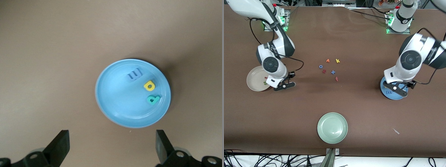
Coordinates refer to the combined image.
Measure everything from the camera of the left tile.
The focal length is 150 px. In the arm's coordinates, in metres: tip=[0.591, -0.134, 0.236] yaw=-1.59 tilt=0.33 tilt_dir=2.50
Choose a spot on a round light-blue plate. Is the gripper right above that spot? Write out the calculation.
Round light-blue plate: at (114, 106)
Spot straight below the gripper: (135, 71)
Error right in the picture: about -0.060 m
Error up in the picture: about -0.107 m
Picture right, in the arm's axes = (cos(yaw), sin(yaw)) = (cos(-1.59), sin(-1.59)) = (-0.019, -1.000)
Picture up, in the arm's axes = (-sin(yaw), cos(yaw)) = (1.000, -0.019)
Move = error right * picture right + error up * picture up = -0.060 * (-0.019, -1.000) + (-0.107) * (1.000, -0.019) = (-0.106, 0.062) m
New position = tip + move = (0.591, -0.134) + (-0.106, 0.062) = (0.485, -0.072) m
Distance to move = sqrt((-0.106)^2 + 0.062^2) = 0.123 m
Lined up (within 0.02 m)? 0.123 >= 0.02, so no
